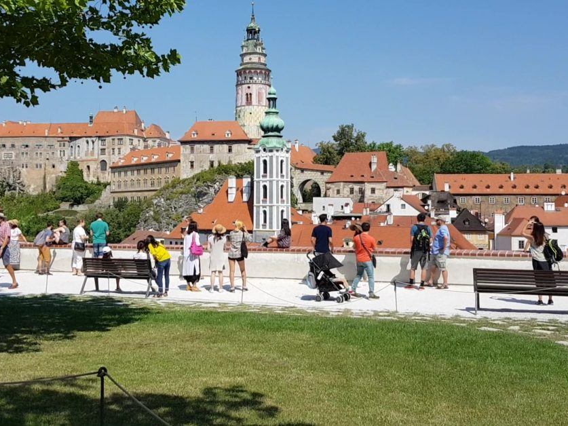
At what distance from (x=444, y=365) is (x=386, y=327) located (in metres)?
2.29

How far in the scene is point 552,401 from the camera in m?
6.91

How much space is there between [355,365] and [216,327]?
2860mm

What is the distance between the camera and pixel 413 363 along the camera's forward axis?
8.28 meters

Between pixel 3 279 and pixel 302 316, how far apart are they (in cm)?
984

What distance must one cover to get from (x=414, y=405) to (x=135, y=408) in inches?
97.4

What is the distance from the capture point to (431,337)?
9.74m

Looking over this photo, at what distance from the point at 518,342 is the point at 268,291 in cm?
730

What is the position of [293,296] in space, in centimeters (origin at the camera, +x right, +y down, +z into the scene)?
(19, 169, 1508)

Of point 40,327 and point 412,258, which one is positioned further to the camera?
point 412,258

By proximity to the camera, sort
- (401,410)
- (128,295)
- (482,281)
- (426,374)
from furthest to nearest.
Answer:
(128,295)
(482,281)
(426,374)
(401,410)

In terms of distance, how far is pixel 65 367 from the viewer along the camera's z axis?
807 centimetres

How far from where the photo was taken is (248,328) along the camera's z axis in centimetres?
1040

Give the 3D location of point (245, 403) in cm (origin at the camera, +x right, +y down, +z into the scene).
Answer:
(-34, 172, 670)

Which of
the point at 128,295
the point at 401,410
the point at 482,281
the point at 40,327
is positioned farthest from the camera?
the point at 128,295

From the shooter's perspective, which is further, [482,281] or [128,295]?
[128,295]

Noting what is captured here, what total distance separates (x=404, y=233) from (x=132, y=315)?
40334 mm

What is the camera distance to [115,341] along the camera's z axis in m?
9.50

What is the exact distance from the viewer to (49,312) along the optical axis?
12.0 m

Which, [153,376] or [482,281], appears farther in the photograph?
[482,281]

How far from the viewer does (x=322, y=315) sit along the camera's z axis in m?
12.0

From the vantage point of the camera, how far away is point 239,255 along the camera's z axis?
52.0 feet

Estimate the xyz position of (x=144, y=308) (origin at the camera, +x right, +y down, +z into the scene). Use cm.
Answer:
(-239, 164, 1277)
